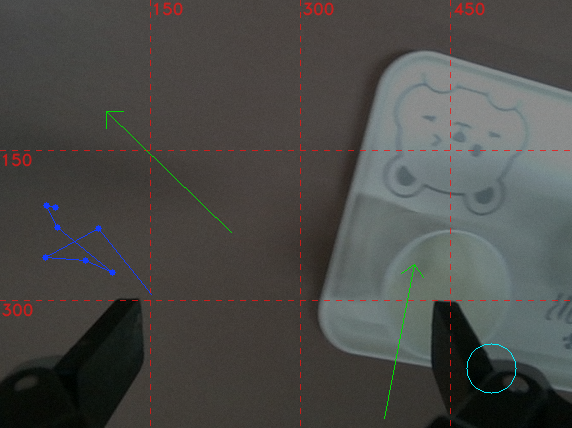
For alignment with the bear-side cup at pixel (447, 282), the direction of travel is right.
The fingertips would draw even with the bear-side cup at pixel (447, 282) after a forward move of 186mm.
